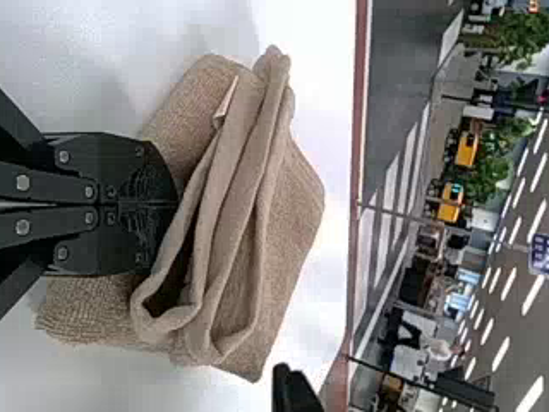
- farther item, point (381, 133) vs point (548, 342): point (548, 342)
- viewer distance to point (378, 330) (feet): 24
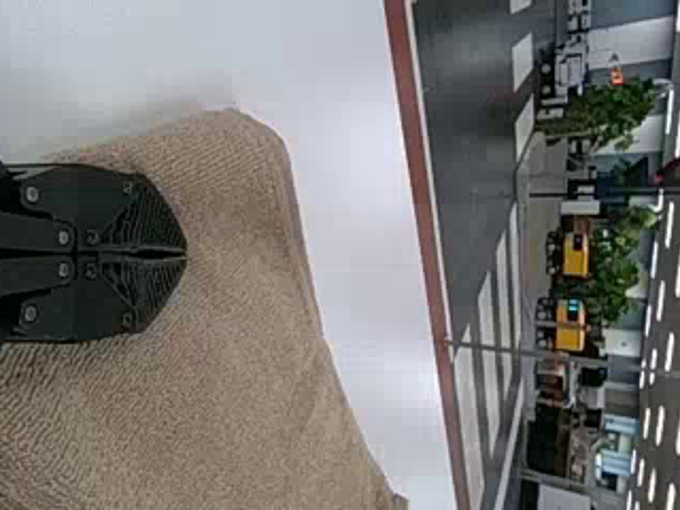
- farther item, point (515, 381) vs point (479, 124): point (515, 381)
- viewer distance to point (508, 24) (feet): 14
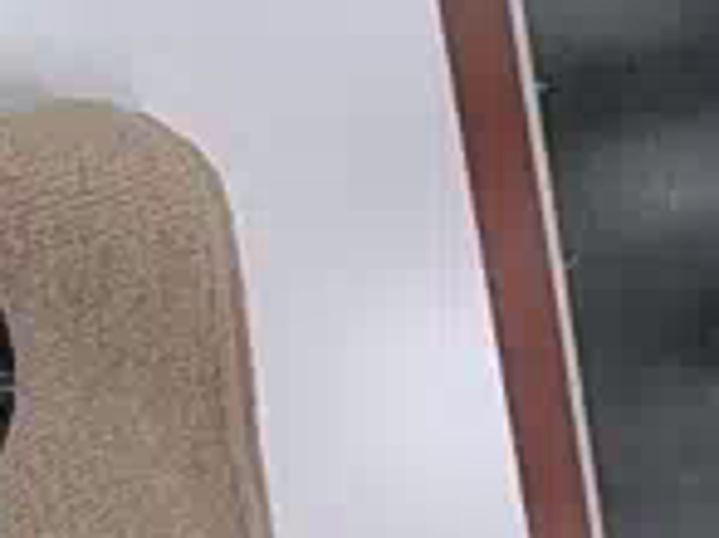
- farther item, point (648, 139) vs point (481, 423): point (648, 139)
- viewer distance to point (545, 511) (feet): 9
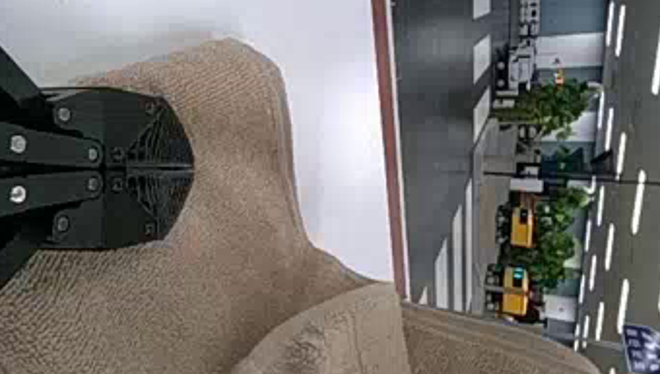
- farther item, point (455, 223) vs point (389, 16): point (455, 223)
- viewer distance to point (402, 80) (feet): 11
